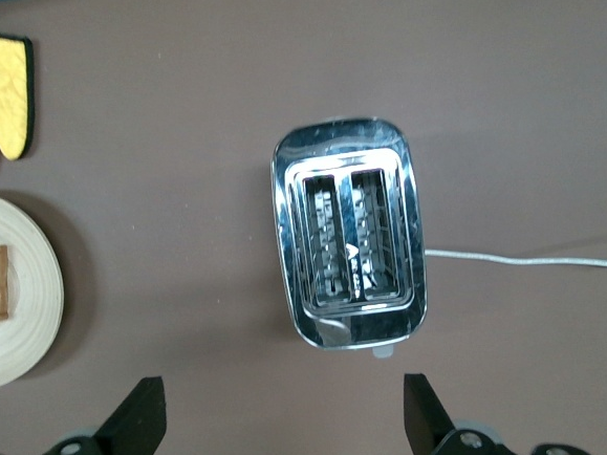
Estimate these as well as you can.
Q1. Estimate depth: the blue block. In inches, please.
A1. I don't see a blue block.

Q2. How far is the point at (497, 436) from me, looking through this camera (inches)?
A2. Roughly 24.2 in.

